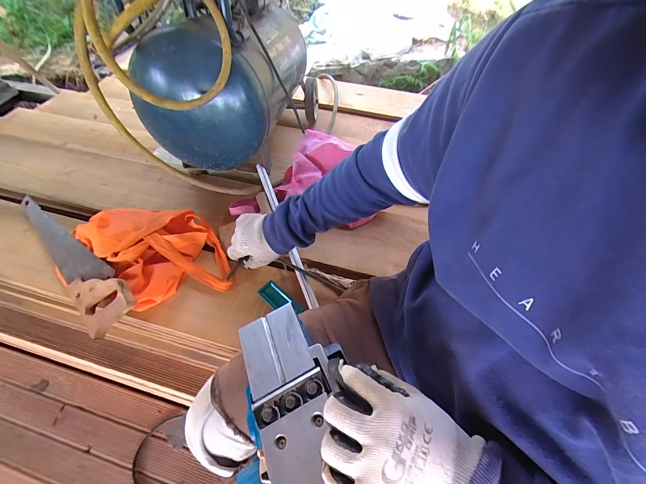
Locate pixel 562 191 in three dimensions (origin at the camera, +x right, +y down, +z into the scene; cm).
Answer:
(15.2, -3.2, 17.9)

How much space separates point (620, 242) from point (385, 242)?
0.505 m

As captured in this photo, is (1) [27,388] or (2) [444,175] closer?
(2) [444,175]

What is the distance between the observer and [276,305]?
0.582 m

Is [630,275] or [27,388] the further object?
[27,388]

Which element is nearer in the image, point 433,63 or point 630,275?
point 630,275

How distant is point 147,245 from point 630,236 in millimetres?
703

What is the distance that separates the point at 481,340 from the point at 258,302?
0.439 m

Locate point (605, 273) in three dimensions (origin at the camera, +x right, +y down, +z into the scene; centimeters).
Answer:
(16.1, 1.8, 16.1)

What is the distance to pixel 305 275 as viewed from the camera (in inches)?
23.36

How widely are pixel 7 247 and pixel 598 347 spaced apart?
1057 millimetres

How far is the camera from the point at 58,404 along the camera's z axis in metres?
0.734

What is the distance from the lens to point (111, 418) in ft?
2.337

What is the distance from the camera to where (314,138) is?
762 mm

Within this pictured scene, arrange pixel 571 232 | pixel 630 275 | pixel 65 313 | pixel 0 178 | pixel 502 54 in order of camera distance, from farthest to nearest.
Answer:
pixel 0 178, pixel 65 313, pixel 502 54, pixel 571 232, pixel 630 275

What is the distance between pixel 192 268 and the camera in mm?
607

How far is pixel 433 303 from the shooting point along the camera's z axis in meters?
0.306

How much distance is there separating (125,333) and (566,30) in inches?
32.09

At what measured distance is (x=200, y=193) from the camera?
0.757m

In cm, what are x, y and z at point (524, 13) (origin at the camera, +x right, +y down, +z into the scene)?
(13.6, -15.5, 19.1)

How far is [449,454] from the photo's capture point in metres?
0.216

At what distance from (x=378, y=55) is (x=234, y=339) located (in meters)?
2.617

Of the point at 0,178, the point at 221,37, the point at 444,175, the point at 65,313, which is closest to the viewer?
the point at 444,175
